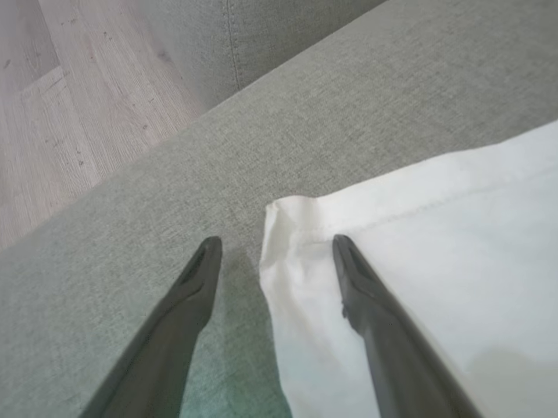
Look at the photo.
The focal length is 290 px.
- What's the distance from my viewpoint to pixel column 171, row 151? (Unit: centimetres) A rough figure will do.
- About 14 cm
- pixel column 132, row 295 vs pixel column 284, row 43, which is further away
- Pixel column 284, row 43
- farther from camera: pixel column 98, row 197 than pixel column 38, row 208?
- No
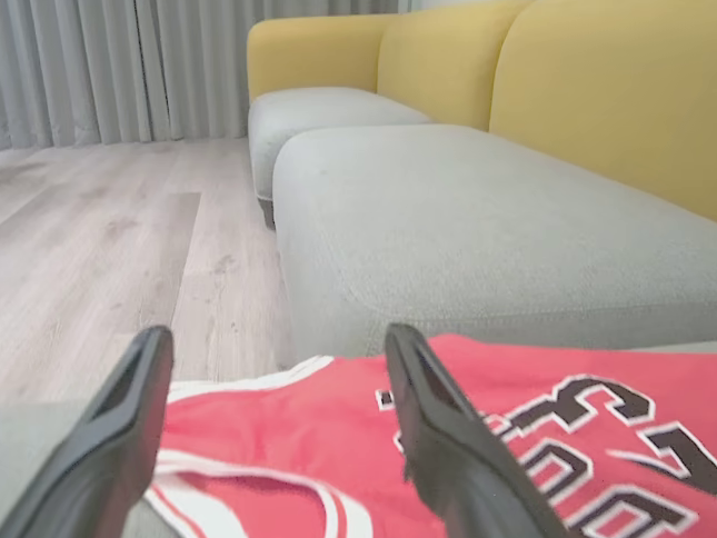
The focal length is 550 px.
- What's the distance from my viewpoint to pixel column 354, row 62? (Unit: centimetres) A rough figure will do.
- About 263 cm
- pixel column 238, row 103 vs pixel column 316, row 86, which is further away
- Pixel column 238, row 103
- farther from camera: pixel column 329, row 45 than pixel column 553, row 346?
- Yes
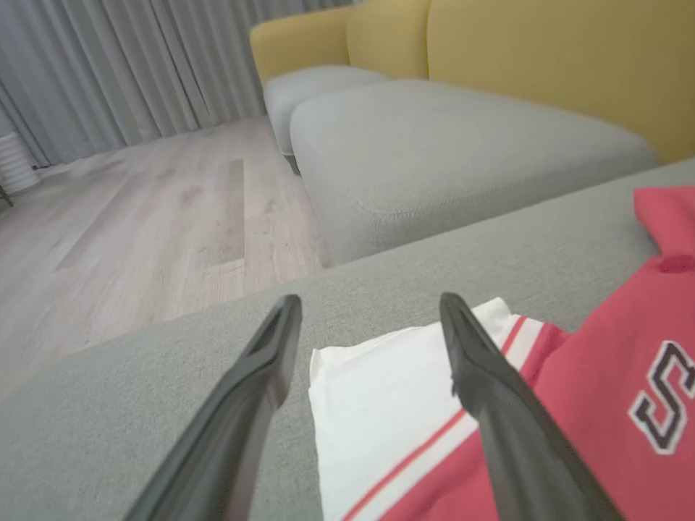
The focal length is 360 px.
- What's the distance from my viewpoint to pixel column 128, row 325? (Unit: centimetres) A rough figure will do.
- About 97 cm
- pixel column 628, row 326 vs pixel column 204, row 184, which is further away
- Pixel column 204, row 184
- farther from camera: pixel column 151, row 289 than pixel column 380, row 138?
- Yes
